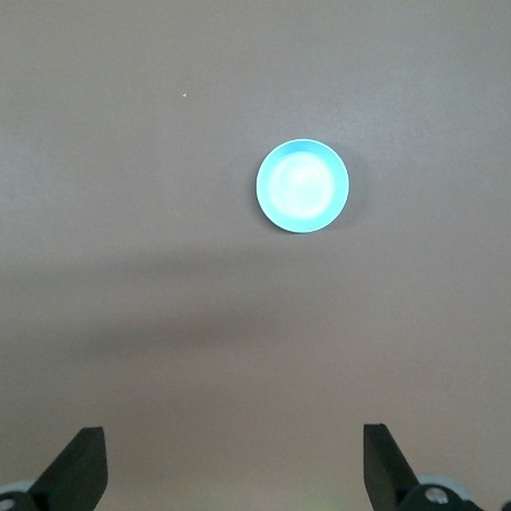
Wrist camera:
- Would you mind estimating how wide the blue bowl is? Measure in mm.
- 124 mm
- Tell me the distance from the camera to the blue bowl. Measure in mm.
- 606 mm
